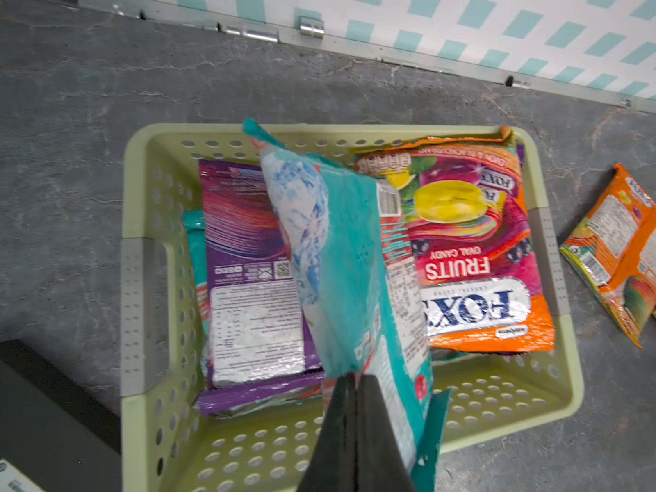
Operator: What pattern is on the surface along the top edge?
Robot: It has a pattern of teal and white checks.
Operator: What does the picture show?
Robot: A gripper is at a teal package over a pale green plastic basket of colorful snack and candy bags, with another orange packet lying on the dark gray surface to the right.
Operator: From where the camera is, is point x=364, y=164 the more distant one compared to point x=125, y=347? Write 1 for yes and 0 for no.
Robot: 1
